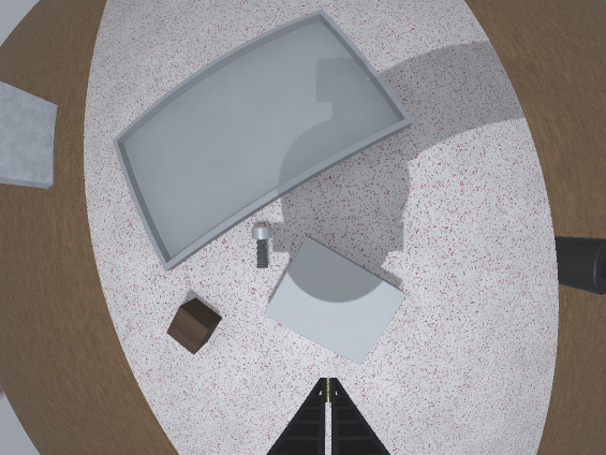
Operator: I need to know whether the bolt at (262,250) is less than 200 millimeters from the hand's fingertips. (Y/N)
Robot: Y.
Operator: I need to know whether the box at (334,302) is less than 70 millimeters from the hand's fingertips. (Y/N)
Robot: N.
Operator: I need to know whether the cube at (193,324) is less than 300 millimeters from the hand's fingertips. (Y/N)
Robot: Y.
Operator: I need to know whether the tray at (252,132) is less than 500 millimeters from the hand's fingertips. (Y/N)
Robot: Y.
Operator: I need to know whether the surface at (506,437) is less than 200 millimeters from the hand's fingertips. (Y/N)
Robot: N.
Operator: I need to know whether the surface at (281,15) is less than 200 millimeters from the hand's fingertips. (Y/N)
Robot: N.
